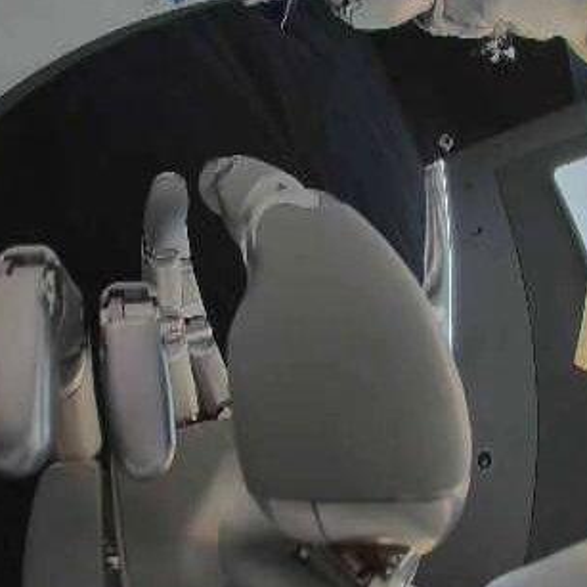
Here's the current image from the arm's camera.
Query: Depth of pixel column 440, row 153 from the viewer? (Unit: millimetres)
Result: 2561 millimetres
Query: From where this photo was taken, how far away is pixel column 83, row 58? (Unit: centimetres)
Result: 13 centimetres
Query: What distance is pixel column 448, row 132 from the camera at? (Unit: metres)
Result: 2.39 metres
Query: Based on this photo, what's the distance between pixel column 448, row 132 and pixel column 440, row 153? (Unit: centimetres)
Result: 22 centimetres
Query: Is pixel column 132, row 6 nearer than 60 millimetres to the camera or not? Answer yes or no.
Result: no
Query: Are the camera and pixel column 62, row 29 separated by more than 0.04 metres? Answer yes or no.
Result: yes
